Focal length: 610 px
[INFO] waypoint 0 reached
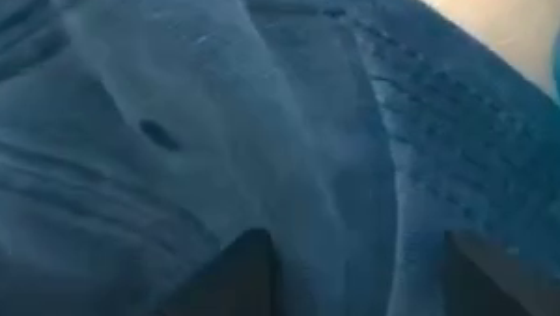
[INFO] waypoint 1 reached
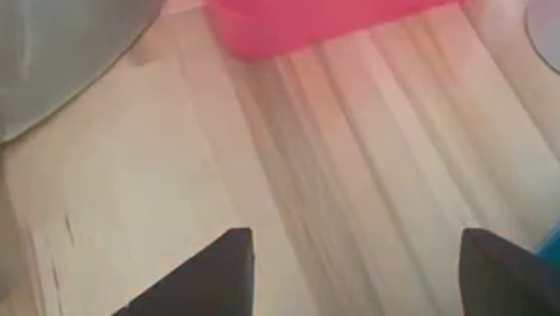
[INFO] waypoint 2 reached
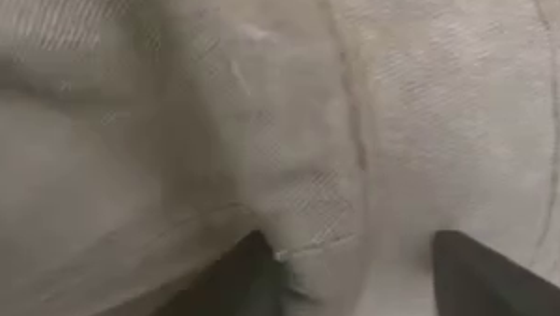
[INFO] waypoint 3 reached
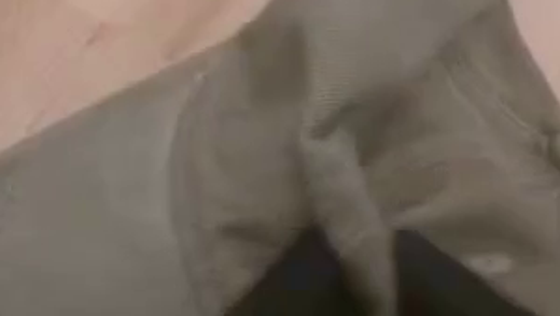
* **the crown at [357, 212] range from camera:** 10.6 cm.
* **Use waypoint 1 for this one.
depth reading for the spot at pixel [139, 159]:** 29.1 cm.
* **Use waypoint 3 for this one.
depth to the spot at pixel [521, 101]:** 15.9 cm.
